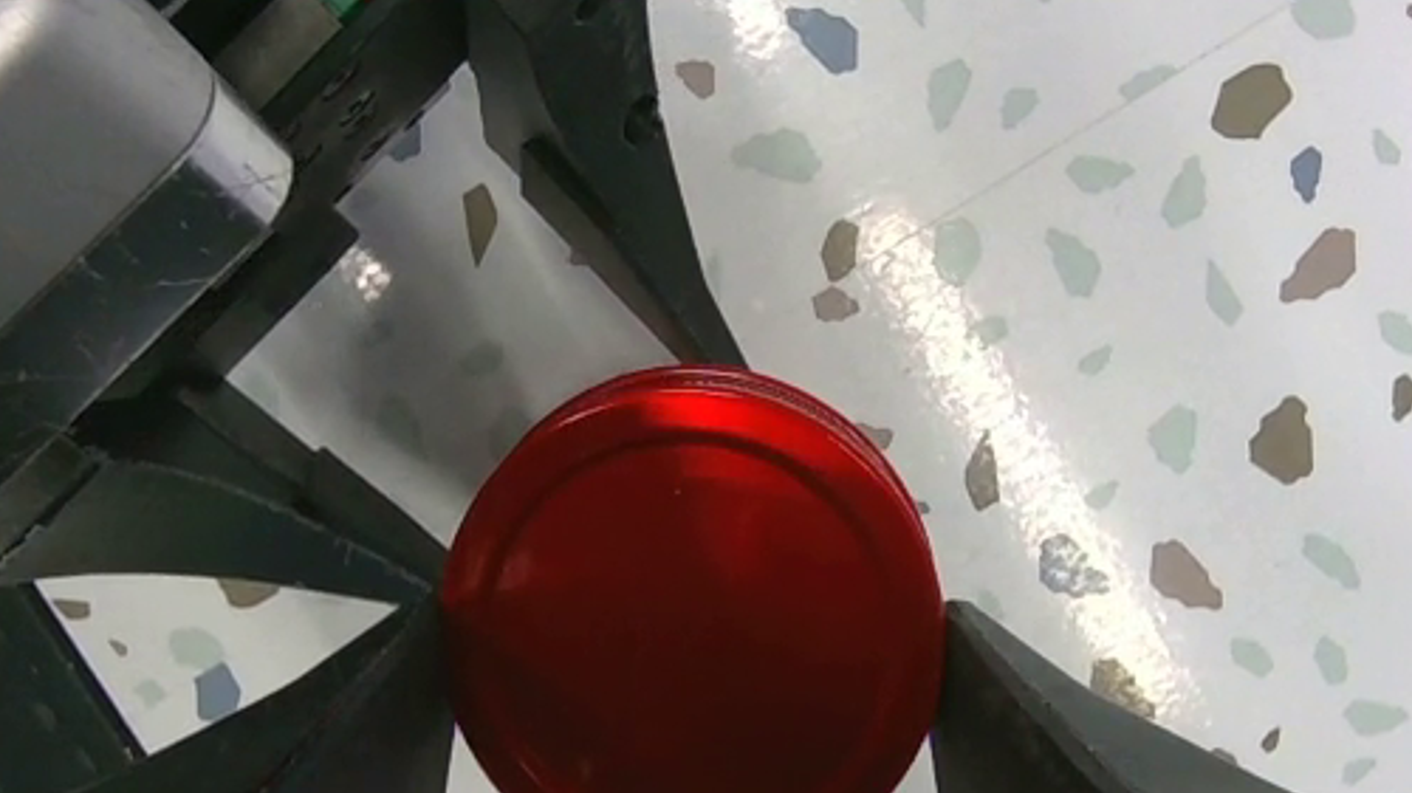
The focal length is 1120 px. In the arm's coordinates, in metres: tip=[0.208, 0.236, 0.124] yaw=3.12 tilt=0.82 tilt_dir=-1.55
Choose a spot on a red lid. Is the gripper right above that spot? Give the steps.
Red lid: at (696, 605)
Where the gripper would land: (692, 627)
Gap right in the image ≈ 0.001 m
Gap up in the image ≈ 0.006 m
Image right, in the arm's axes = (cos(yaw), sin(yaw)) = (cos(3.12), sin(3.12)) = (-1.000, 0.022)
Image up, in the arm's axes = (-sin(yaw), cos(yaw)) = (-0.022, -1.000)
Move = gap right · image right + gap up · image up = 0.001 · (-1.000, 0.022) + 0.006 · (-0.022, -1.000) = (-0.001, -0.006) m
Target = tip + move = (0.208, 0.236) + (-0.001, -0.006) = (0.207, 0.230) m
Length of the move = √((-0.001)² + (-0.006)²) = 0.006 m
Lined up (within 0.02 m)? 0.006 < 0.02, so yes
